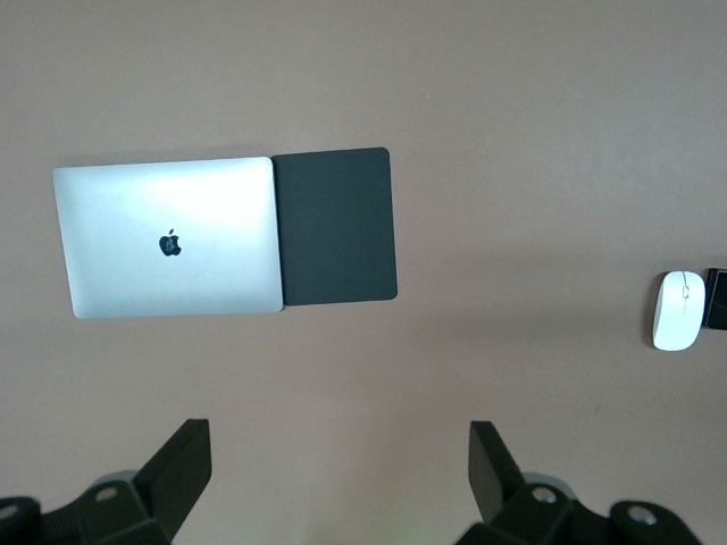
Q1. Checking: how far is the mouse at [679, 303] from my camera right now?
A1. Roughly 590 mm.

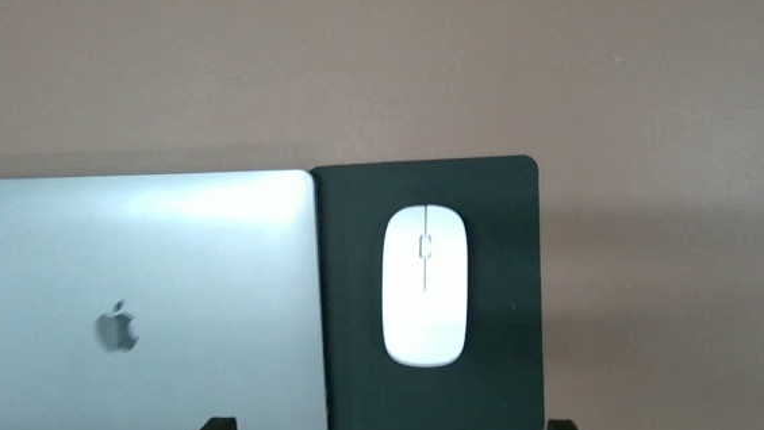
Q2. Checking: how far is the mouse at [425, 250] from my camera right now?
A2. Roughly 362 mm.

